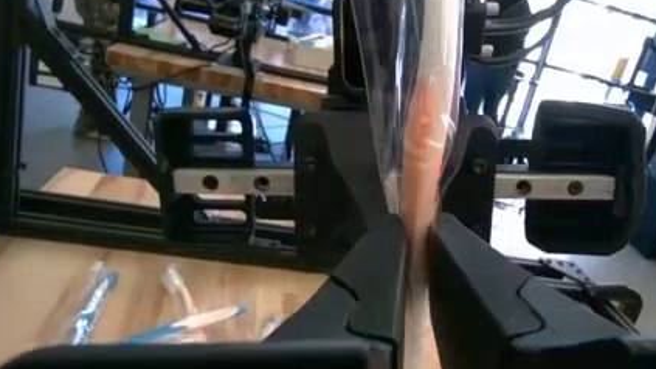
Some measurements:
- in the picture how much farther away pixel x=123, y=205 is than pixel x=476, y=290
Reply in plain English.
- Pixel x=123, y=205 is more remote from the camera than pixel x=476, y=290 by 55.3 centimetres.
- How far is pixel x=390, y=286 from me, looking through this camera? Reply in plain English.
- Along the camera's viewing axis, pixel x=390, y=286 is 7.3 centimetres out.
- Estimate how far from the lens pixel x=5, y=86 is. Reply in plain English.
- The camera sees pixel x=5, y=86 at a depth of 49.6 centimetres.
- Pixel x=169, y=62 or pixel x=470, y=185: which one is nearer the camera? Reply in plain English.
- Depth-wise, of pixel x=169, y=62 and pixel x=470, y=185, the nearer is pixel x=470, y=185.
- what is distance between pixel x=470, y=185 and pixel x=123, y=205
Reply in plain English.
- Pixel x=470, y=185 and pixel x=123, y=205 sit about 53.3 centimetres from each other.
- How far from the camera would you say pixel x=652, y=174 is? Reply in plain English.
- The distance from the camera to pixel x=652, y=174 is 295.8 centimetres.
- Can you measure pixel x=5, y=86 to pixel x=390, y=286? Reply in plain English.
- The real-world distance between pixel x=5, y=86 and pixel x=390, y=286 is approximately 53.4 centimetres.
